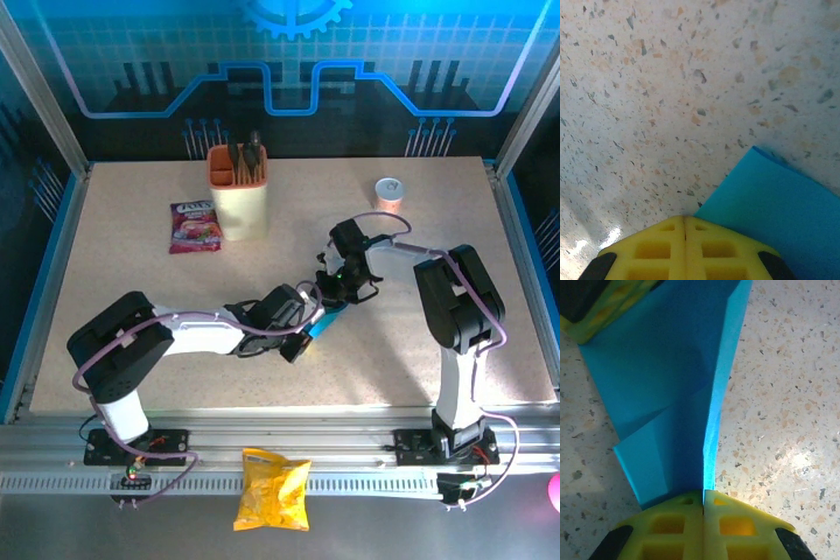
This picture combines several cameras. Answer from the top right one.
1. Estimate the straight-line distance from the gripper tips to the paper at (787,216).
About 43 millimetres.
